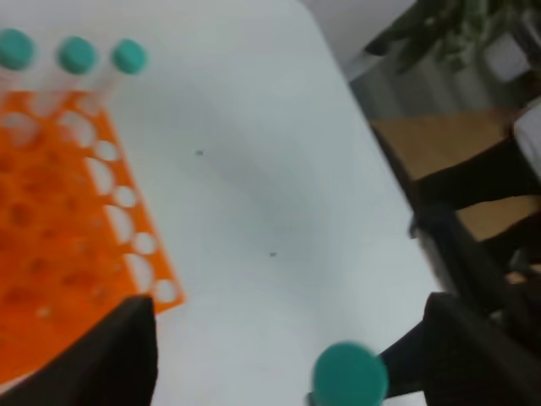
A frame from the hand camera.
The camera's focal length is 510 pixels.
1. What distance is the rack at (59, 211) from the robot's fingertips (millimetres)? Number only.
245
